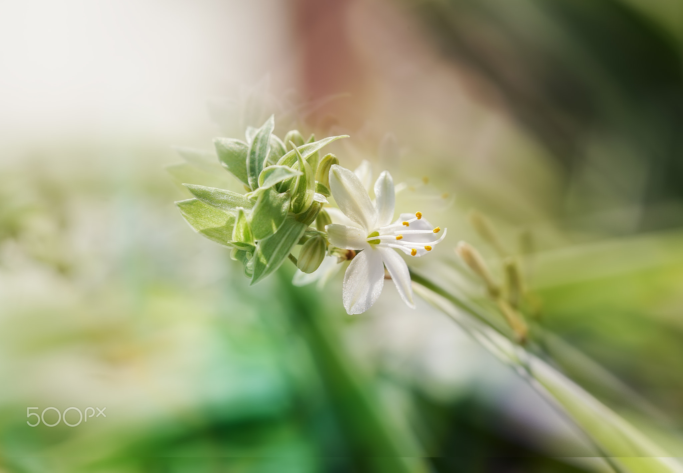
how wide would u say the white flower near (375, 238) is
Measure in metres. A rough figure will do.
The white flower near (375, 238): about 0.02 metres.
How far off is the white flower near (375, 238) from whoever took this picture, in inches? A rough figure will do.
Roughly 3 inches.
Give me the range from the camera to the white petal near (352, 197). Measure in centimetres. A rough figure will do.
That's 6 centimetres.
